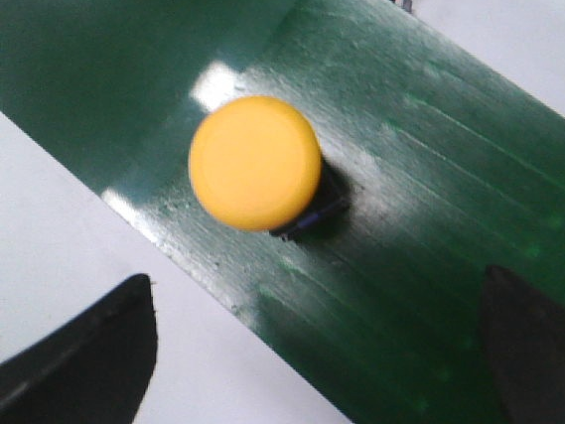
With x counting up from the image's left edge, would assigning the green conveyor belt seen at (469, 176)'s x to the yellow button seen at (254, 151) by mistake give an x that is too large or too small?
too large
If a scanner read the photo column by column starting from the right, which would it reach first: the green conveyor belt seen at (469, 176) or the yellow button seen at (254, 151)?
the green conveyor belt
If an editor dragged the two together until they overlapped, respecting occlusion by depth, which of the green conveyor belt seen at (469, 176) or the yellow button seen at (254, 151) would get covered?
the green conveyor belt
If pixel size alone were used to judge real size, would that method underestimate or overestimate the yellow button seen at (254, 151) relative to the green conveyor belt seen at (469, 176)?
overestimate
